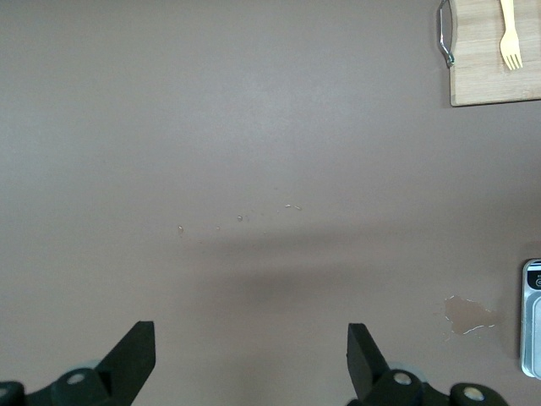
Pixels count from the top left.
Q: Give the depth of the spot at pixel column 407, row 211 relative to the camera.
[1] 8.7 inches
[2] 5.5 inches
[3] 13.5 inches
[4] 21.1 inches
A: 4
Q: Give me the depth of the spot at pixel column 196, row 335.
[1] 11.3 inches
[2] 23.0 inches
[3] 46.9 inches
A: 2
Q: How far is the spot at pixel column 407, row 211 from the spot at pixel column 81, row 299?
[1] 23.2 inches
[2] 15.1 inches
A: 1
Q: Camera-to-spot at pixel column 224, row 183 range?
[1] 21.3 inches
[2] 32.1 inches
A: 1
